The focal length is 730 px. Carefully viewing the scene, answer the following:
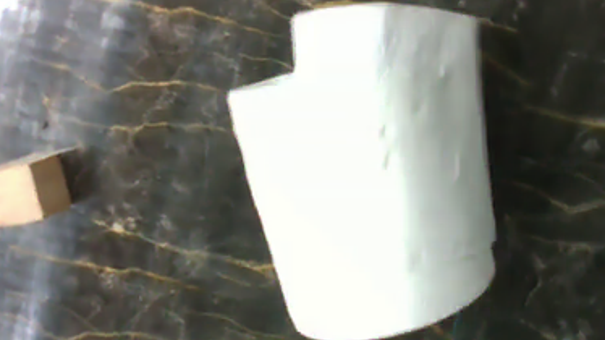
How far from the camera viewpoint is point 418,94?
10.99 inches

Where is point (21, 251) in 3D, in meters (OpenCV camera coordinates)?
(-0.157, 0.046, 0.433)

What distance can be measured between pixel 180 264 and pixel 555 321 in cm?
21.1

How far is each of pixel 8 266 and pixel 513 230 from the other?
11.19 inches

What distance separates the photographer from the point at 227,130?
40.0 cm

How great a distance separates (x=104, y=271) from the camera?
42.7 cm

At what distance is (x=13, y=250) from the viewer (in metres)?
0.433

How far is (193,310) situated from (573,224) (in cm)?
21.7

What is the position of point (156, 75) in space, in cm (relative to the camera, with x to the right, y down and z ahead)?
(-7.8, -5.1, 40.0)

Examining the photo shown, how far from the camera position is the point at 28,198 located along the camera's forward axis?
1.291 ft

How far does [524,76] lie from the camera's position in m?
0.369

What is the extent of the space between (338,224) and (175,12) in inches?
6.69

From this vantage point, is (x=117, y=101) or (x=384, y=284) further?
(x=117, y=101)

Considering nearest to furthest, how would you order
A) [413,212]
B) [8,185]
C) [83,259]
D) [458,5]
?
[413,212]
[458,5]
[8,185]
[83,259]

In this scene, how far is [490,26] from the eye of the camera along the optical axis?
14.46 inches

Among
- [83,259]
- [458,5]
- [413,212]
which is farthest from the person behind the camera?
[83,259]

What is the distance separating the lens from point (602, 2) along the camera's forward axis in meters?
0.356

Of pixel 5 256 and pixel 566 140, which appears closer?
pixel 566 140

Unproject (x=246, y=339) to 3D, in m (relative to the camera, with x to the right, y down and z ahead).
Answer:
(-0.031, 0.096, 0.422)

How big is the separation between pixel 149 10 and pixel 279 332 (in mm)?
190

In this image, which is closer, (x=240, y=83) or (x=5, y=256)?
(x=240, y=83)

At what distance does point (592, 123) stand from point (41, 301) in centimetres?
32.2

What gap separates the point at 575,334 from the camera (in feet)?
1.284
